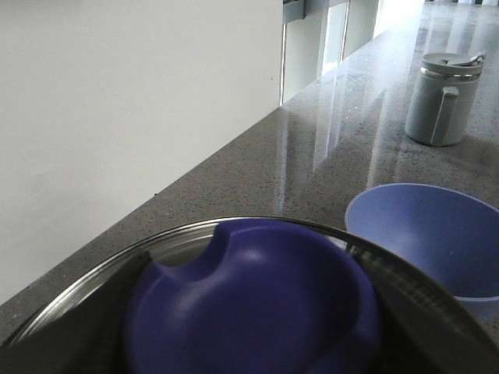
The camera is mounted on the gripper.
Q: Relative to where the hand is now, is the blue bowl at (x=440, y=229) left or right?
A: right
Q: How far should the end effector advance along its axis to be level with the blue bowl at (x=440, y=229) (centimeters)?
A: 25.3
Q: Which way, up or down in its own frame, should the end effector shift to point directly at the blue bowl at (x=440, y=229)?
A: down
